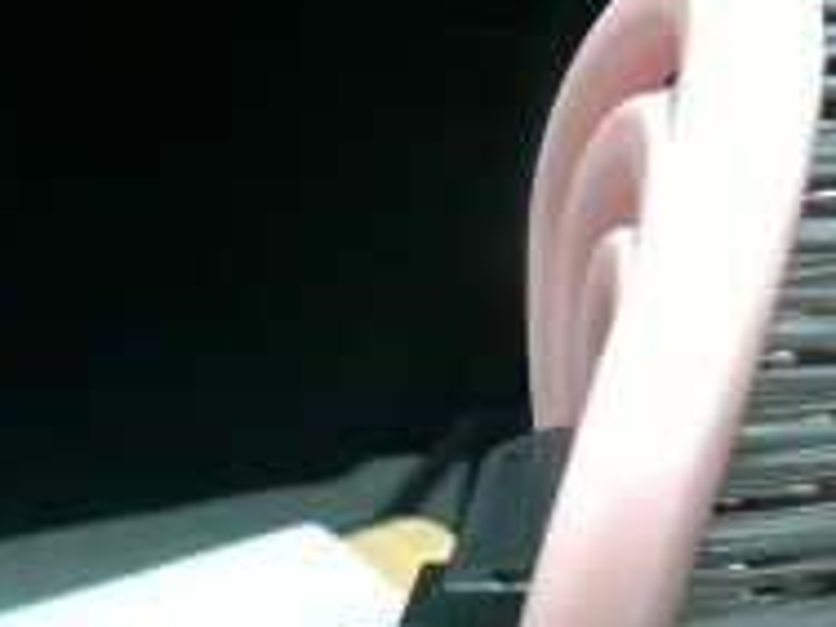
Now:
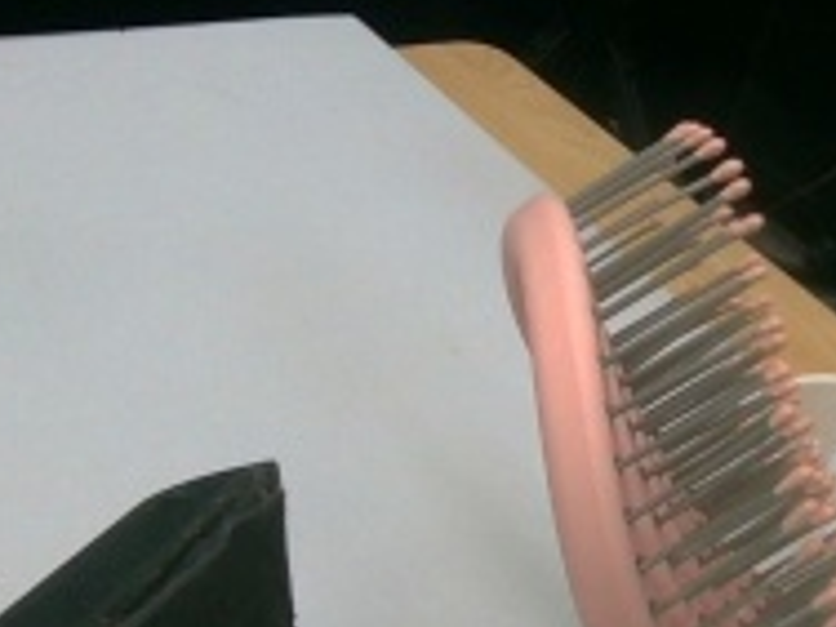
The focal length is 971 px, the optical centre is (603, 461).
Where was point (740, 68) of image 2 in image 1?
hidden
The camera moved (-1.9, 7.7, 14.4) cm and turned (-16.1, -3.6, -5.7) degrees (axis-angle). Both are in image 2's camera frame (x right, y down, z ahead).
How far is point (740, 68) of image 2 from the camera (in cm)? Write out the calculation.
Match in image 1: hidden, so can't triangulate
Depth by eye ≈ 153.2 cm
